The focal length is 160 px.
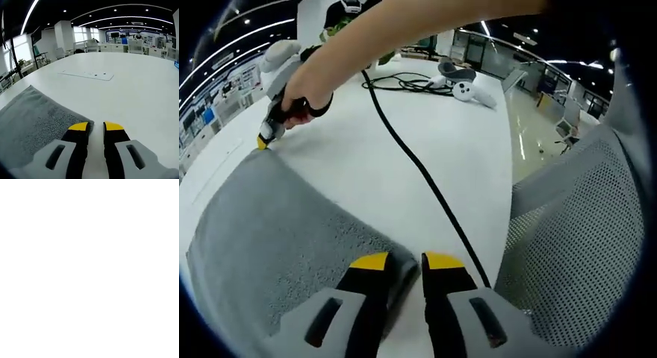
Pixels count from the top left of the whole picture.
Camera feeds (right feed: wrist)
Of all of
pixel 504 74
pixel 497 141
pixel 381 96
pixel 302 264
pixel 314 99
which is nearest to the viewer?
pixel 302 264

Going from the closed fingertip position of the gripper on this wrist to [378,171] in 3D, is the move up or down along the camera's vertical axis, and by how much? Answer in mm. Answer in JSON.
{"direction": "up", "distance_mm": 62}

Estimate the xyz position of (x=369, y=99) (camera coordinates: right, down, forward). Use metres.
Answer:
(-0.114, -0.205, 0.348)

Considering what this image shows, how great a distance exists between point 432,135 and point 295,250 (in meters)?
0.25

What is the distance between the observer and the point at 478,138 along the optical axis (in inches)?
10.60

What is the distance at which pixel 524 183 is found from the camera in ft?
0.63

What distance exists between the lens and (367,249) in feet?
0.41

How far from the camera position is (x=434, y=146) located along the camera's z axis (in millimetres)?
233

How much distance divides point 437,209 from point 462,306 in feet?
0.38

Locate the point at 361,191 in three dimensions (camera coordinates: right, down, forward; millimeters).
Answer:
(-58, 11, 167)

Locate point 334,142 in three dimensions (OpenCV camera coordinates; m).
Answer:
(-0.125, -0.060, 0.220)

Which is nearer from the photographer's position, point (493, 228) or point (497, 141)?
point (493, 228)

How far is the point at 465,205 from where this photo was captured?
16.8cm

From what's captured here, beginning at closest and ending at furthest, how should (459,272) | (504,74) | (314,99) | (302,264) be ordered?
(459,272) < (302,264) < (314,99) < (504,74)

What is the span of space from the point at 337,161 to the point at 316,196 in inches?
2.35

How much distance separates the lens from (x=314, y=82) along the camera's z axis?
115 millimetres

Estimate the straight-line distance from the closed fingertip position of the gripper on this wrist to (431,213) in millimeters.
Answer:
42

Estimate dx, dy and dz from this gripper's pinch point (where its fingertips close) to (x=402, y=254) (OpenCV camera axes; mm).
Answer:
(-8, 13, 1)

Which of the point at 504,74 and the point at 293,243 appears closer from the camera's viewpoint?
the point at 293,243

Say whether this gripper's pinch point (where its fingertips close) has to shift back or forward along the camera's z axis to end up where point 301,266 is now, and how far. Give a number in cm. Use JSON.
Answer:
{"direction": "back", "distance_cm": 2.4}

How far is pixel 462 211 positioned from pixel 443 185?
1.49 inches

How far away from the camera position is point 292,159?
188 mm

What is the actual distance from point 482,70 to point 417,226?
655.5 centimetres

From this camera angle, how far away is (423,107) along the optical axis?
1.087 feet

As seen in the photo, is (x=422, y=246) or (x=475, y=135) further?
(x=475, y=135)

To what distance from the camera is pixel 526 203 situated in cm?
17.1

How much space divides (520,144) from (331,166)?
97.91 inches
